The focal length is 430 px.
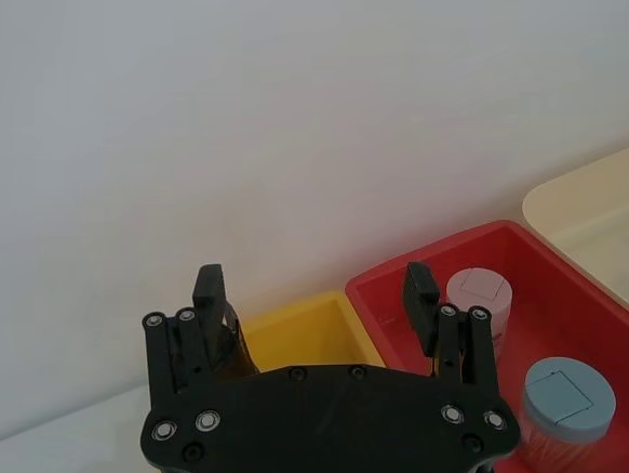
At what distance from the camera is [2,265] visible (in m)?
0.323

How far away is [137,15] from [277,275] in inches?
9.61

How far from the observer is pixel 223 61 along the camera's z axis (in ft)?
0.971

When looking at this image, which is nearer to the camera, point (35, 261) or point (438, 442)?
point (438, 442)

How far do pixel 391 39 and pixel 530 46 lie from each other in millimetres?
140

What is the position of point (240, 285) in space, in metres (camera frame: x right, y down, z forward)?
(-0.071, 0.047, 0.407)

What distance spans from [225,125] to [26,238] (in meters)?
0.174

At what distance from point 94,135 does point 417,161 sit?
27.1 centimetres

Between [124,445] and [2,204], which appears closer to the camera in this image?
[2,204]

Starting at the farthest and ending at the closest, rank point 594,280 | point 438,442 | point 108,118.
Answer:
1. point 594,280
2. point 108,118
3. point 438,442

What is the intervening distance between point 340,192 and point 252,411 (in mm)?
299

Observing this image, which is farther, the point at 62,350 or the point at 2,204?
the point at 62,350

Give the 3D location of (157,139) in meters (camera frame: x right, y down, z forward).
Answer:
(-0.115, -0.071, 0.310)

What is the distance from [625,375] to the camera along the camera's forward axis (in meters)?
0.333

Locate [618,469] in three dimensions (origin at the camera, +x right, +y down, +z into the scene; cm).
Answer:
(21.9, 16.8, 30.6)

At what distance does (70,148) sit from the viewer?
0.294 m

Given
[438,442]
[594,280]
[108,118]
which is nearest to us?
[438,442]

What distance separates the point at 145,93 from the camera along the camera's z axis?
291 mm

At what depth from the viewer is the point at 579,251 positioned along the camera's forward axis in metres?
0.473

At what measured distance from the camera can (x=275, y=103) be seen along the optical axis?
1.061ft

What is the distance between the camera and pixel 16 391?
39.8 cm

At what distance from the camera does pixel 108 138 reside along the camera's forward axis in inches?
11.74

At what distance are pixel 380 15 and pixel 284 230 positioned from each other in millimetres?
191
